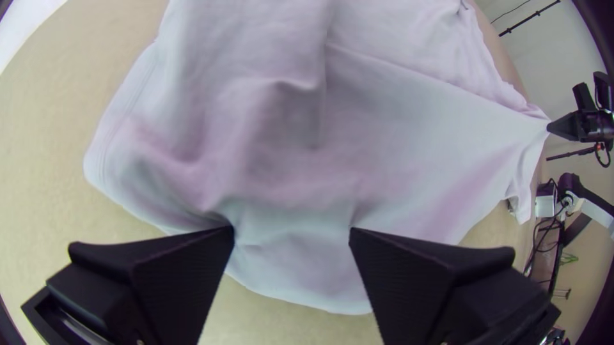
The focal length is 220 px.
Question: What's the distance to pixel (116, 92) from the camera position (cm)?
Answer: roughly 10.9 cm

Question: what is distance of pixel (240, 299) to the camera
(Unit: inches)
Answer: roughly 4.6 in

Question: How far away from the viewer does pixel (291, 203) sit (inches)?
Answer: roughly 4.2 in

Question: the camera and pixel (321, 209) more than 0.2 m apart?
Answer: no

